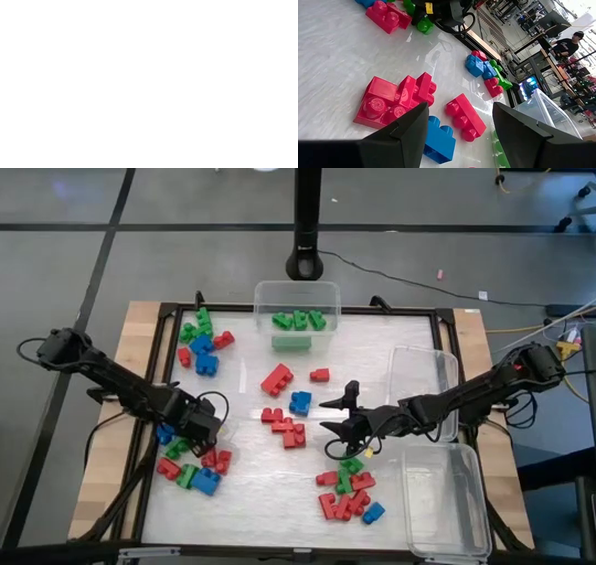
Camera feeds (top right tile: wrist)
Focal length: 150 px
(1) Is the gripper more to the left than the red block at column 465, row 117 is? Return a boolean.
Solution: true
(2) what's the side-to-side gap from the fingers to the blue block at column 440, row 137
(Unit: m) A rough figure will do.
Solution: 0.02 m left
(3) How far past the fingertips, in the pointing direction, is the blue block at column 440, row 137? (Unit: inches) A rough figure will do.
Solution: approx. 4 in
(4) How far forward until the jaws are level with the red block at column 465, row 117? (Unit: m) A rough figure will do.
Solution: approx. 0.18 m
